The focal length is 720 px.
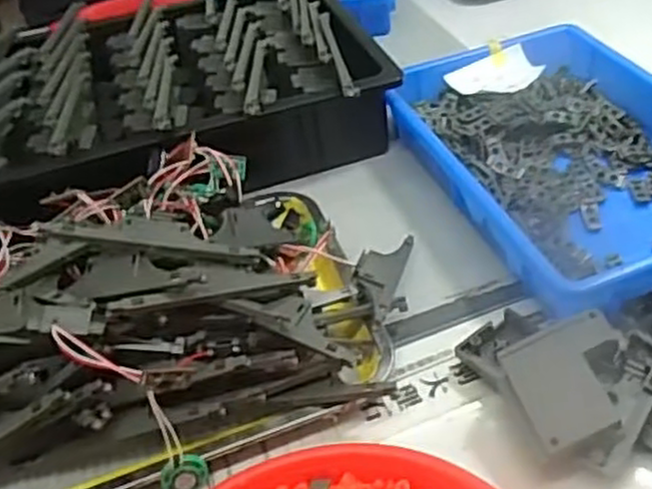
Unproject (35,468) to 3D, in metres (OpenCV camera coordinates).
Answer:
(-0.190, 0.148, 0.507)

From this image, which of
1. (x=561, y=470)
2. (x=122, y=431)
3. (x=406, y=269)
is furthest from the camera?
(x=406, y=269)

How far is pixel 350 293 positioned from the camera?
0.560 metres

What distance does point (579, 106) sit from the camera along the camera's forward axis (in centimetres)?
71.1

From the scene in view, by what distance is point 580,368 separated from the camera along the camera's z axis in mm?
443

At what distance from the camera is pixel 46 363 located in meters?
0.495

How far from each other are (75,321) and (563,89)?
547 millimetres

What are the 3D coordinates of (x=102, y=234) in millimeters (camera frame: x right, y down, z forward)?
(-146, -7, 496)

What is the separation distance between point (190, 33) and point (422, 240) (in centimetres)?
41.8

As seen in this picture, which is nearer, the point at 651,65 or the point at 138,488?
the point at 138,488

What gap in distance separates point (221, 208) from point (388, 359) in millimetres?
172

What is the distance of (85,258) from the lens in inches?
20.64

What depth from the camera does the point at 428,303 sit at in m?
0.587

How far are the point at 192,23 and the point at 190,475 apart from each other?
57.3 centimetres

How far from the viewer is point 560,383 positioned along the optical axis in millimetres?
443

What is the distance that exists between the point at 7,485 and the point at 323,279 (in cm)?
26.4

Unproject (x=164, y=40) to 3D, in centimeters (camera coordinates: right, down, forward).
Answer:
(-16.6, -21.1, 76.6)

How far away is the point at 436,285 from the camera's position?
1.986ft

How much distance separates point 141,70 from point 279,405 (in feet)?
1.241

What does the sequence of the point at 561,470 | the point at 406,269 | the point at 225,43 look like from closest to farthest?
1. the point at 561,470
2. the point at 406,269
3. the point at 225,43

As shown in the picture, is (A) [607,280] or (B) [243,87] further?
(B) [243,87]

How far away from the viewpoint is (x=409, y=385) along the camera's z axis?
52.2 cm

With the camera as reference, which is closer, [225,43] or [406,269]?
[406,269]
